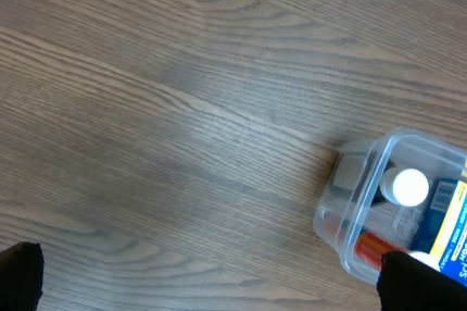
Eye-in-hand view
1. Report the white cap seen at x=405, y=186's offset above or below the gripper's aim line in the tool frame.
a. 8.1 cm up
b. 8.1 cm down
b. 8.1 cm down
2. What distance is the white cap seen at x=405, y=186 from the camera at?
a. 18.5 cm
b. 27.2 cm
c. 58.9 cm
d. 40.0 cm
b. 27.2 cm
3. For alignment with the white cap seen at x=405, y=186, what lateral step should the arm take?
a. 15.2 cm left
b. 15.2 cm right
b. 15.2 cm right
